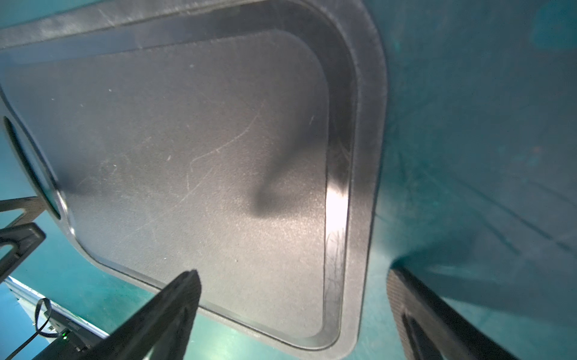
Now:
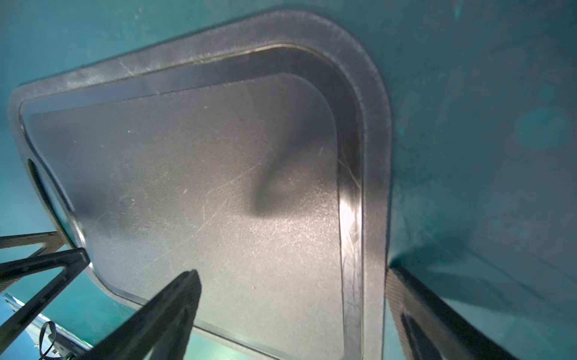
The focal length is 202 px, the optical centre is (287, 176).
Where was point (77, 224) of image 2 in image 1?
[58, 189]
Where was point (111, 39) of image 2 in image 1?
out of view
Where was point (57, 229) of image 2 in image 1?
[37, 193]
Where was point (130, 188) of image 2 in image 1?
[112, 152]
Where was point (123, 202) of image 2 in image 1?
[105, 168]
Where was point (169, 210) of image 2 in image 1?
[153, 178]
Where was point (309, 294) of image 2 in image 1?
[291, 269]
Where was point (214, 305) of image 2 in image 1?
hidden
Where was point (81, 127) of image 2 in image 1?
[59, 83]
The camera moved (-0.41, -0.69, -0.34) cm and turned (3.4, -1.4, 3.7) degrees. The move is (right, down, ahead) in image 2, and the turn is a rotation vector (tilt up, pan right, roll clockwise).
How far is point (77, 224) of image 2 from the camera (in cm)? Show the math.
Match in image 1: (58, 189)
Lens distortion: small
With the camera's turn undone = (58, 189) rotated by (-3.4, 1.4, -3.7) degrees = (69, 215)
Disparity in y = 215 - 224 = -9 px, too small to triangulate
Depth by eye ≈ 18.9 cm
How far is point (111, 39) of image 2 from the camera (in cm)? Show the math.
Match in image 1: out of view, so can't triangulate
Depth by eye ≈ 10.5 cm
